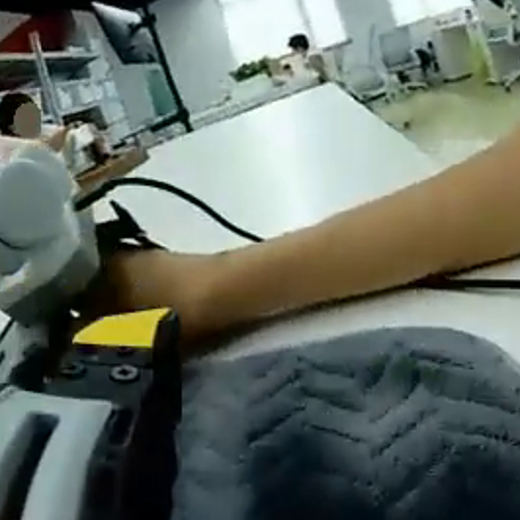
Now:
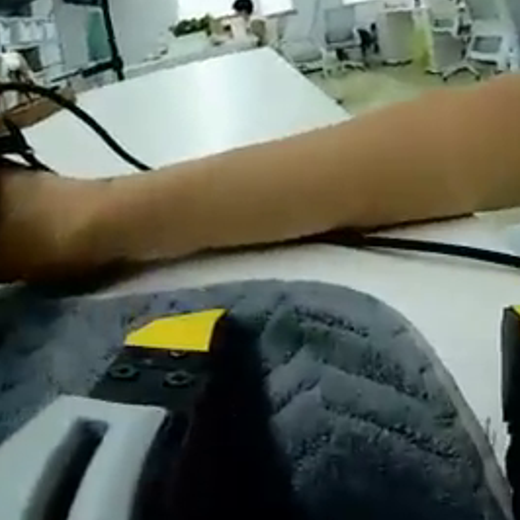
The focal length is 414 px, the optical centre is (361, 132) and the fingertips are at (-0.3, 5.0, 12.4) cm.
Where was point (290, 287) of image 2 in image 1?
[403, 334]
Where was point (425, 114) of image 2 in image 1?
[499, 161]
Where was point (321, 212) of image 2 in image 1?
[419, 260]
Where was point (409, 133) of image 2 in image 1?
[487, 181]
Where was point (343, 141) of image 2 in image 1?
[432, 195]
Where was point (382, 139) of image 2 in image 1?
[464, 189]
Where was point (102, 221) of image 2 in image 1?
[222, 290]
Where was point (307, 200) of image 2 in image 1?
[407, 251]
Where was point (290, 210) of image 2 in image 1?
[393, 262]
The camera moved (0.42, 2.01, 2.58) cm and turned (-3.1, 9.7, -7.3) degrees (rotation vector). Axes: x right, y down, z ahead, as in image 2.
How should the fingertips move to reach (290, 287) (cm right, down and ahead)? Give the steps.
In image 1: (403, 334)
Lens distortion: too large to triangulate
Estimated depth ≈ 13.4 cm
Right of the camera ≈ -2.4 cm
Down from the camera ≈ 5.3 cm
From the fingertips = (right, down, depth) - fingertips = (-2.4, 5.3, 13.4) - (-0.3, 5.0, 12.4) = (-2.1, 0.3, 1.0) cm
Between the fingers? maybe
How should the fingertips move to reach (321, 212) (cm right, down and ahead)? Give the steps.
In image 1: (419, 260)
Lens distortion: too large to triangulate
Estimated depth ≈ 18.2 cm
Right of the camera = (x - centre x) · depth / focal length = (321 - 361) · 18.2 / 414 = -1.8 cm
Down from the camera = (y - centre y) · depth / focal length = (212 - 132) · 18.2 / 414 = 3.5 cm
From the fingertips = (right, down, depth) - fingertips = (-1.8, 3.5, 18.2) - (-0.3, 5.0, 12.4) = (-1.5, -1.5, 5.8) cm
Between the fingers? no
